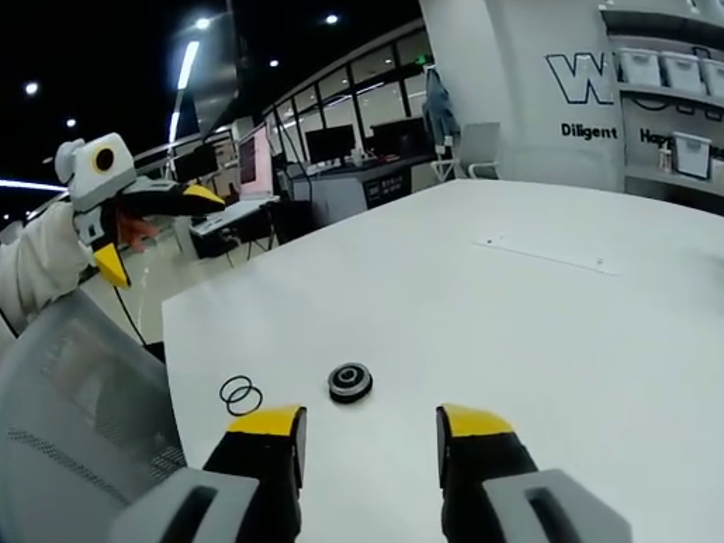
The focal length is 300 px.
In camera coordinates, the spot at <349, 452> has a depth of 21.7 cm.
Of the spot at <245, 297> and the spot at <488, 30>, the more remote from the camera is the spot at <488, 30>.
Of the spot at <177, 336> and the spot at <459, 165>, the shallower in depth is the spot at <177, 336>.
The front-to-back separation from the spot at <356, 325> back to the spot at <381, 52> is 287.6 cm.
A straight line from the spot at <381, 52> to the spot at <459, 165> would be 231.0 cm long.
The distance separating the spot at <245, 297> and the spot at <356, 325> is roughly 26.2 cm.
